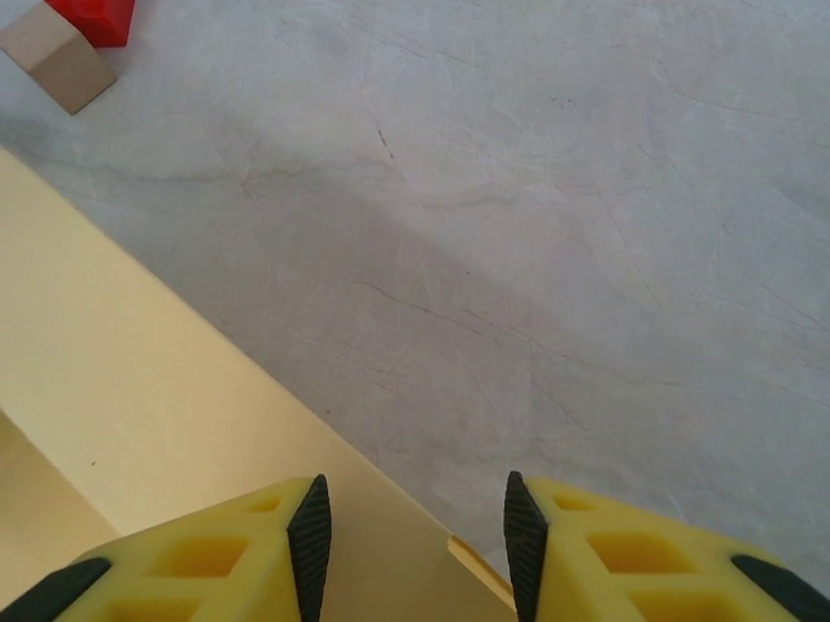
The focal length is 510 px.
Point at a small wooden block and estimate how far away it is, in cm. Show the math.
Position in the image: (42, 42)
Edge pixels: (34, 79), (79, 32)
Apparent span = √((79 - 34)² + (79 - 32)²) = 65 px
Actual span ≈ 2.9 cm
Depth = focal length × actual span / apparent span = 510 × 2.9 / 65 = 22.8 cm
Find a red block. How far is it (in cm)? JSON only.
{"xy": [110, 22], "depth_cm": 25.2}
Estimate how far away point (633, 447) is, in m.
0.195
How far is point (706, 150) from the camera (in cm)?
23.3
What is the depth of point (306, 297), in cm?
21.9
